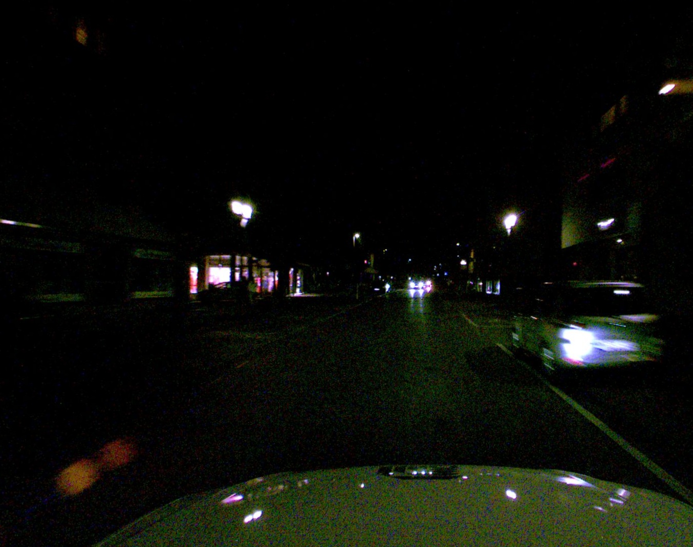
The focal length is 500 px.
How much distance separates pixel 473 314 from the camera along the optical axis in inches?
842

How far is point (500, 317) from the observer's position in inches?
771

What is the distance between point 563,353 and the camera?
669 centimetres

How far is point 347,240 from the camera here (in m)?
68.0

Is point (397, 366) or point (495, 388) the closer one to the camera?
point (495, 388)

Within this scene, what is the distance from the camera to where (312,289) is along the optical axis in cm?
5765

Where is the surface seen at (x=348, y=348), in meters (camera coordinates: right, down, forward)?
(0.14, 1.72, 11.41)

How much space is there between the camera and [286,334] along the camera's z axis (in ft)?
48.2

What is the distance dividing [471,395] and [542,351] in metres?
1.90

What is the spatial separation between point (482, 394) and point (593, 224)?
623 inches

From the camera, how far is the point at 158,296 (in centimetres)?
2461

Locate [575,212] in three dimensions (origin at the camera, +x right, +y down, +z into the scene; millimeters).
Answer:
(10905, -2795, 22202)

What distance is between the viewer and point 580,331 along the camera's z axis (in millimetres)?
6667

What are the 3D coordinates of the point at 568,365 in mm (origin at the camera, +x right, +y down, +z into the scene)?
(3182, 1305, 6657)

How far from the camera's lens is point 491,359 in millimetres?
9222

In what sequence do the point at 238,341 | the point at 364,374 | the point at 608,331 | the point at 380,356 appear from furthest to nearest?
the point at 238,341 → the point at 380,356 → the point at 364,374 → the point at 608,331

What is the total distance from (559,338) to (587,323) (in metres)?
0.44

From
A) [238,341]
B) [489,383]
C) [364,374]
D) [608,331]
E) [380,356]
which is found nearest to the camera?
[608,331]

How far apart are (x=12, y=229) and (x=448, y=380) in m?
15.3

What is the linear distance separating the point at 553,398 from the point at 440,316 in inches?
594

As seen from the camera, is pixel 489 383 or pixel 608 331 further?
pixel 489 383

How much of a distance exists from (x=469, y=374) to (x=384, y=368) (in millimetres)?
1529
